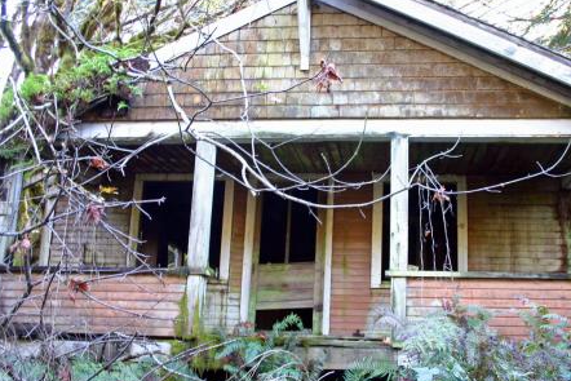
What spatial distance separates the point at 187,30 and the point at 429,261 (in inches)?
274

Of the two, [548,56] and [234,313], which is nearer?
[548,56]

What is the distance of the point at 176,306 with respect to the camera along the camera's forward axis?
27.9ft

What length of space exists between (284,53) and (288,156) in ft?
5.65

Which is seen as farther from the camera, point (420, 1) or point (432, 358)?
point (420, 1)

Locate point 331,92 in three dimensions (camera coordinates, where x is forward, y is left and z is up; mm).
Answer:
(8996, -587, 1253)

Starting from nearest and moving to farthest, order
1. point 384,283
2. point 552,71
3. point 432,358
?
point 432,358, point 552,71, point 384,283

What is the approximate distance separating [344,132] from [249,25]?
76.2 inches

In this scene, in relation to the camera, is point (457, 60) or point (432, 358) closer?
point (432, 358)

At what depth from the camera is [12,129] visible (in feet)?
29.5

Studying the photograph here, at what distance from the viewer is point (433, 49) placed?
8909mm

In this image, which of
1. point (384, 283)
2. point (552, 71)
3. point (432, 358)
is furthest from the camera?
point (384, 283)

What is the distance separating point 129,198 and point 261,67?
12.2ft

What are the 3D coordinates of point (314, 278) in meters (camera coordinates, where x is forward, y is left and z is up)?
(10.79, -0.45, -1.35)

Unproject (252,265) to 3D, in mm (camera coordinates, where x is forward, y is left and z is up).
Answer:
(10984, 508, -1164)

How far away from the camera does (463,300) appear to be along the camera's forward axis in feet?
26.8

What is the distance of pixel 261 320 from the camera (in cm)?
1144

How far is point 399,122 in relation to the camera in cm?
879

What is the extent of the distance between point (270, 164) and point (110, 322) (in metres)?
3.63

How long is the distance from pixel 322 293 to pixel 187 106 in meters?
3.47

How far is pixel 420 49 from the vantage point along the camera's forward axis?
8.93 meters

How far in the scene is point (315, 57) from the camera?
912 cm

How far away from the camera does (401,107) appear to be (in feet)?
28.9
